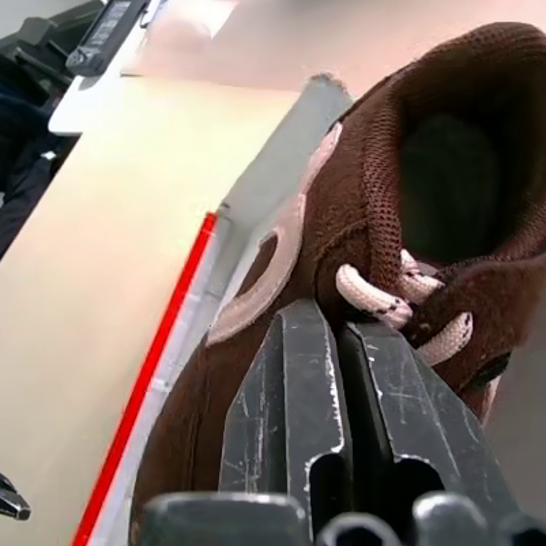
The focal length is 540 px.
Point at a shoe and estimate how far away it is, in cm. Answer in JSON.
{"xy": [387, 251], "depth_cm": 9.6}
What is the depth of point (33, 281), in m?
0.474
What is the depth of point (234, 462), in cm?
6.2
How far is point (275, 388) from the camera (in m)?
0.071
